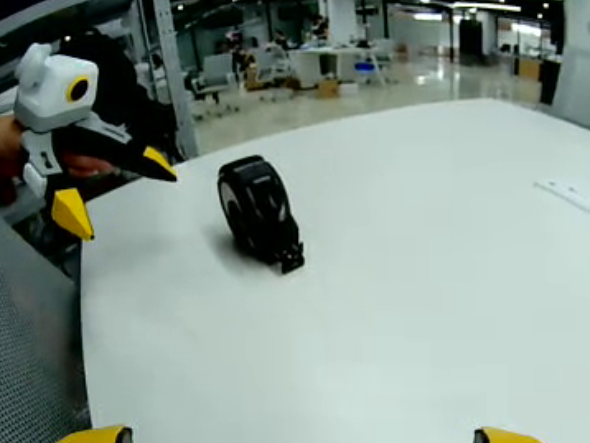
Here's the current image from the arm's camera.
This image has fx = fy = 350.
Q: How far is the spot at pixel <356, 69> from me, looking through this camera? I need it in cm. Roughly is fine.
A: 468 cm
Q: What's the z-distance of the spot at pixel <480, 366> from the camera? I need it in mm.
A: 184 mm
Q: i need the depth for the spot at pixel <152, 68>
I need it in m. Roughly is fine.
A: 1.15 m
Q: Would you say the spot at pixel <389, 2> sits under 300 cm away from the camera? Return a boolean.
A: False
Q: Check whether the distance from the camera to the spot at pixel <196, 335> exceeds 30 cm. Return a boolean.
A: False
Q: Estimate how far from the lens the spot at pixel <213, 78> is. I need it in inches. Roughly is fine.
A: 196 in
